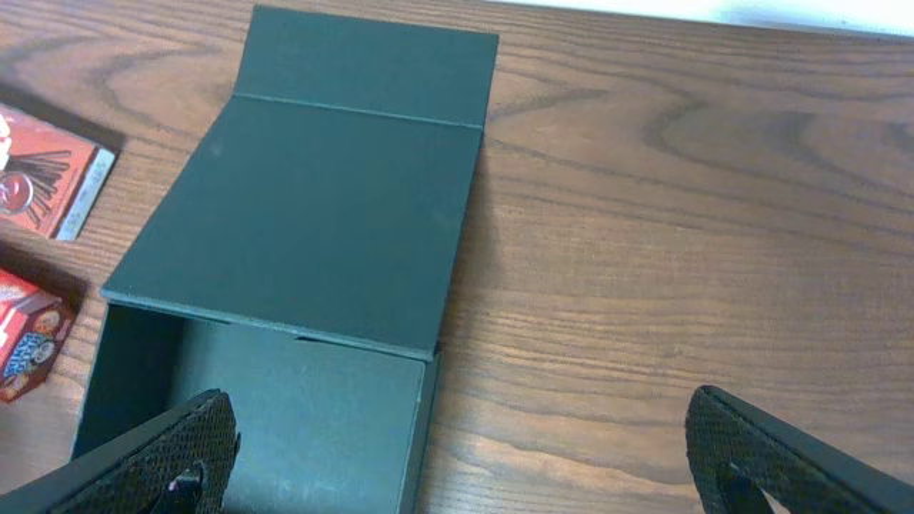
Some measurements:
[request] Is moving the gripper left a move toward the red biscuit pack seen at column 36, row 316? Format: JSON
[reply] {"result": true}
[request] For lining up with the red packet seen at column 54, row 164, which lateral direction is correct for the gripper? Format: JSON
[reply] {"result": "left"}
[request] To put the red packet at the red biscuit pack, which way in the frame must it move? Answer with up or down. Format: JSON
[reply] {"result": "down"}
